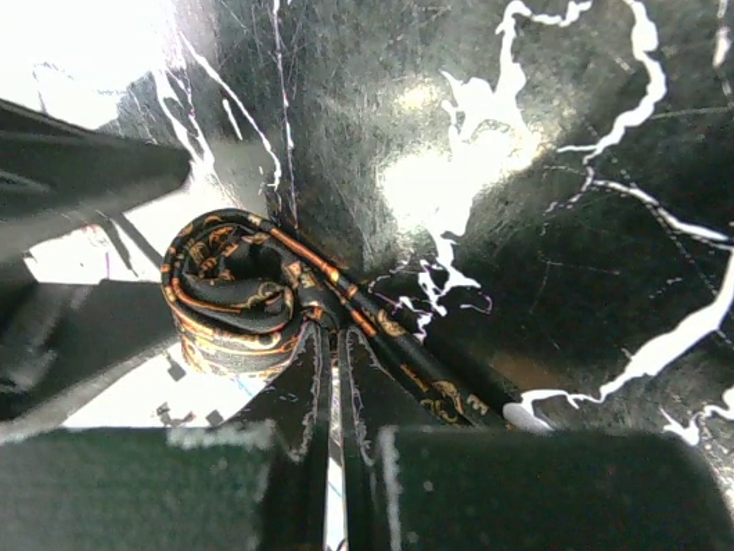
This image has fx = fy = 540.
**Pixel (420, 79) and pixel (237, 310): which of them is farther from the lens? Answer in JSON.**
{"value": "pixel (237, 310)"}

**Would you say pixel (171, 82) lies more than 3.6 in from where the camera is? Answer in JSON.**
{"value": true}

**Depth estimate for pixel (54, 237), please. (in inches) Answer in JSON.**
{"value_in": 5.3}

